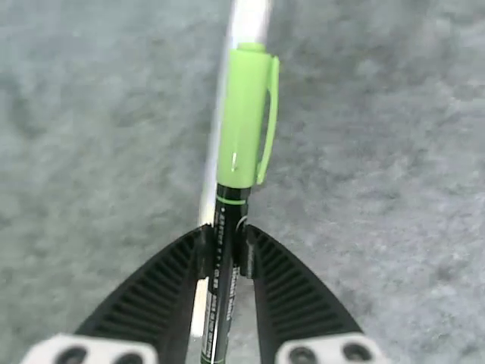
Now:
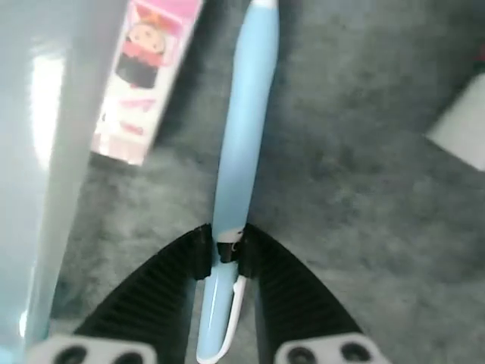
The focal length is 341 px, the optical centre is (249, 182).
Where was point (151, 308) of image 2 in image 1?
on the gripper
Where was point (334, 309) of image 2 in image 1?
on the gripper
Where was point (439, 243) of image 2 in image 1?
out of view
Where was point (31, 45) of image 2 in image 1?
out of view
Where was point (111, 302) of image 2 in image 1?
on the gripper
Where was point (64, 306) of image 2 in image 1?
out of view
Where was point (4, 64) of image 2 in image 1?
out of view
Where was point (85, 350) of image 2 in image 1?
on the gripper
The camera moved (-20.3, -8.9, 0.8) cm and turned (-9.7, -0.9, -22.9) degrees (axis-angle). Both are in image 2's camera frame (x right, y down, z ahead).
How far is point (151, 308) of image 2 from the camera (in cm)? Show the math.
In image 1: it moves with the camera, so can't triangulate
Depth by eye ≈ 9.0 cm
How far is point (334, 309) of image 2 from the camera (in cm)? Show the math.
In image 1: it moves with the camera, so can't triangulate
Depth by eye ≈ 8.8 cm
